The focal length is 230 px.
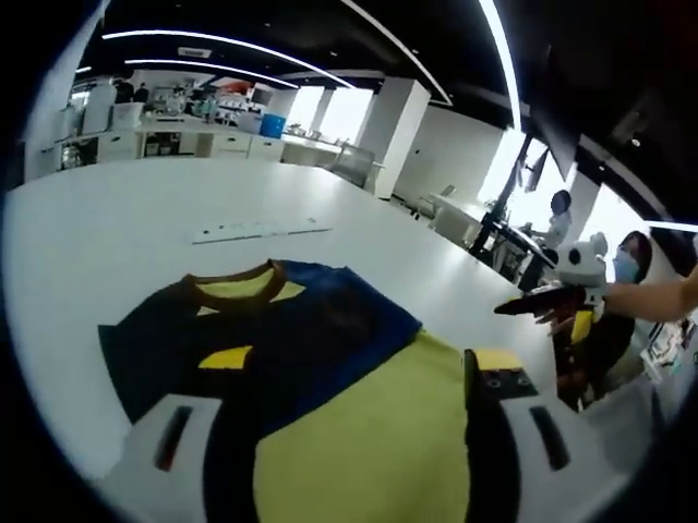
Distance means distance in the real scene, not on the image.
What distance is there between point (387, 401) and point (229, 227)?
35.1 cm

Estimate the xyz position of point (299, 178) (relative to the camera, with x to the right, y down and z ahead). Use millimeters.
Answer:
(-217, -280, 787)

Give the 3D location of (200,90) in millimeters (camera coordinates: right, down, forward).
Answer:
(-3875, -4003, 3471)

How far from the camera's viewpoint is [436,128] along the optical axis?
4.523 meters

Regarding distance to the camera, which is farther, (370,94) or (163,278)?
(370,94)

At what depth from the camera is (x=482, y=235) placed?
0.893 meters

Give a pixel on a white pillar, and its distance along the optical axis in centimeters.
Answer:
[387,131], 394.5 centimeters

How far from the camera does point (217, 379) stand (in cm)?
7.0

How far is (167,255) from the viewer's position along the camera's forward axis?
0.230 m

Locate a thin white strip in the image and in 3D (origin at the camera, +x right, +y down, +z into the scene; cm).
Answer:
(259, 229), at (-17.6, -4.5, 37.7)

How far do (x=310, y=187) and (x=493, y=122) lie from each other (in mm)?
5013

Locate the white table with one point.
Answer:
(98,251)

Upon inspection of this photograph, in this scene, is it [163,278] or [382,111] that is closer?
[163,278]

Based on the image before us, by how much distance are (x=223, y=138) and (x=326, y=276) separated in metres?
2.130

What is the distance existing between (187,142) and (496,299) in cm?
507.7

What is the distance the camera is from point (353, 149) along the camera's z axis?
2.866 m

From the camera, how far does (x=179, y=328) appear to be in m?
0.158

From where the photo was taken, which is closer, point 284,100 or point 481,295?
point 481,295

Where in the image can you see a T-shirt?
[327,349]

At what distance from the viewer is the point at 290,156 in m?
2.755

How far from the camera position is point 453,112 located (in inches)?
165.69
